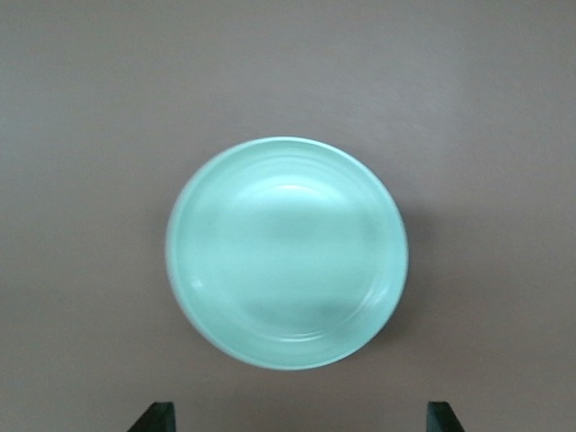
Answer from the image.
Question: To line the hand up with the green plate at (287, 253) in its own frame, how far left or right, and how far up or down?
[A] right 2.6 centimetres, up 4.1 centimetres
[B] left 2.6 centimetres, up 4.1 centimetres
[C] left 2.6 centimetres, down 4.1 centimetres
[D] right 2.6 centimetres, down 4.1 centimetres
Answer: [B]

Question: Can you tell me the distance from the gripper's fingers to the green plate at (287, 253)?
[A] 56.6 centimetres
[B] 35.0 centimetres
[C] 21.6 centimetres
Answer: [C]

